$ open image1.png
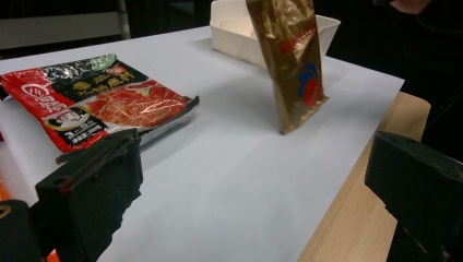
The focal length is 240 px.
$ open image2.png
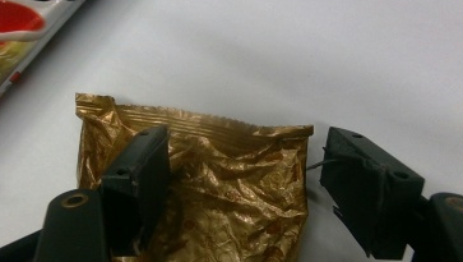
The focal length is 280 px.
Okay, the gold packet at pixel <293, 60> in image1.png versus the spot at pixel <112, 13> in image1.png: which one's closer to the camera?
gold packet at pixel <293, 60> in image1.png
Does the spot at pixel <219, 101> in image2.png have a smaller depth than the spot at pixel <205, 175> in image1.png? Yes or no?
Yes
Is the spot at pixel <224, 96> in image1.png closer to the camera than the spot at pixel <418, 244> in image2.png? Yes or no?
No
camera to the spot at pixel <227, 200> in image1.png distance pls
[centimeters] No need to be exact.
21
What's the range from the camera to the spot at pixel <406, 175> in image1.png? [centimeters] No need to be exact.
7
